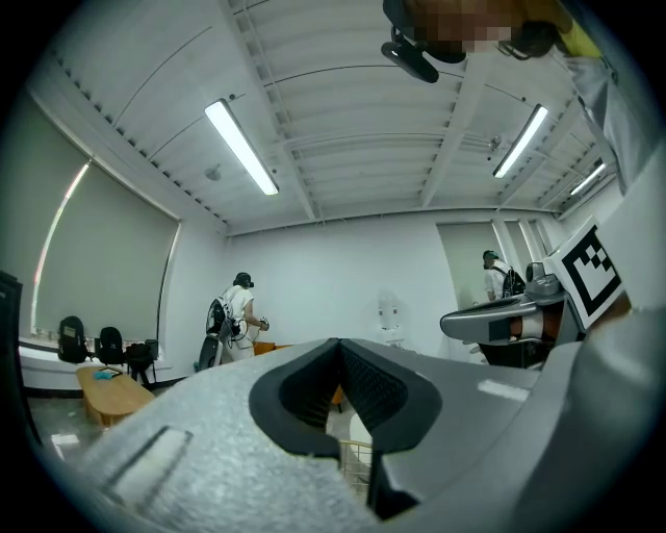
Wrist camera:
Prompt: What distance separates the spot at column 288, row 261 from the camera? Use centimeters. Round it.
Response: around 270 centimeters

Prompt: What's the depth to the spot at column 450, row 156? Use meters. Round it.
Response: around 1.43 meters

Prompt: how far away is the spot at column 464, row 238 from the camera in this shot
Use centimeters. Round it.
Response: around 240 centimeters

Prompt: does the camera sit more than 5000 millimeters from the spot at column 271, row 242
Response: no

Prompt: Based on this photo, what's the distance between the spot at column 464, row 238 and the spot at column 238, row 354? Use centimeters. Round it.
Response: around 383 centimeters

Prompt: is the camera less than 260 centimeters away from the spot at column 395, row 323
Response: yes

